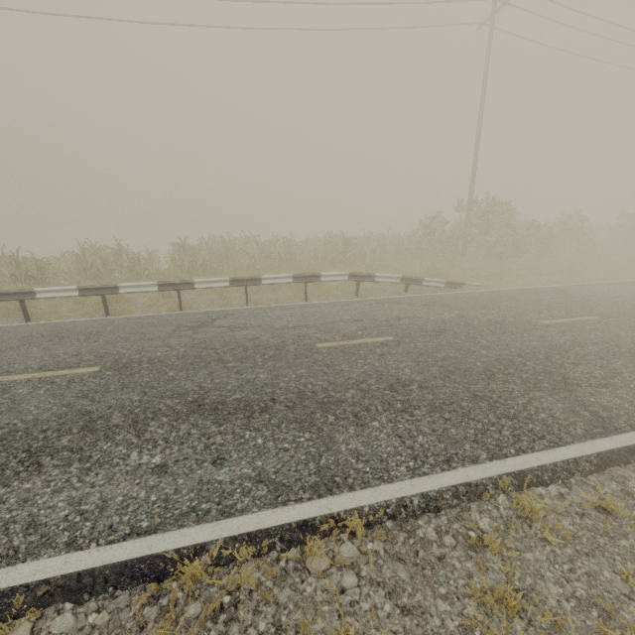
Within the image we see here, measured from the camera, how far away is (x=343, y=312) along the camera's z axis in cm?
908

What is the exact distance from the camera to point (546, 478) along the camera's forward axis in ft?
12.1

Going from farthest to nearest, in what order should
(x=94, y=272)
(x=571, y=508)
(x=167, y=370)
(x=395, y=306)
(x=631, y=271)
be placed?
(x=631, y=271) > (x=94, y=272) > (x=395, y=306) > (x=167, y=370) > (x=571, y=508)

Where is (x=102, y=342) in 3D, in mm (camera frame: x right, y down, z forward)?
(-4715, 555, 6969)

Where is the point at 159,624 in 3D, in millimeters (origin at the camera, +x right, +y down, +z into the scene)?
(-1226, 2378, 2459)

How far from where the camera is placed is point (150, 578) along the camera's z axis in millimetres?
2729

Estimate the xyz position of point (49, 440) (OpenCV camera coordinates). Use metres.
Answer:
(-3.45, 1.58, 4.08)

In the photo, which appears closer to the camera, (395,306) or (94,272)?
(395,306)

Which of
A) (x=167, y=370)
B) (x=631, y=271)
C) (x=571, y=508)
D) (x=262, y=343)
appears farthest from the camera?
(x=631, y=271)

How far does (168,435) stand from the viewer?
4180 millimetres

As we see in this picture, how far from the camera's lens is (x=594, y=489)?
11.9ft

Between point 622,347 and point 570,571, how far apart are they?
588 cm

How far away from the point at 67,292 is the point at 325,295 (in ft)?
25.3

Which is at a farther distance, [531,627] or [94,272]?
[94,272]

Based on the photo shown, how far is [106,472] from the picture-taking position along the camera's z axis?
3.62m

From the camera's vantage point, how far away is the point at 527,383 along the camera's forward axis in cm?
538

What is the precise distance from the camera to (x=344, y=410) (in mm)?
4684

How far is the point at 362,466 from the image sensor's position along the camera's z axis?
373 cm

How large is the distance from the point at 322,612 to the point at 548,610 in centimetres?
181

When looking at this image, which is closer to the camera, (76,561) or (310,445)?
(76,561)
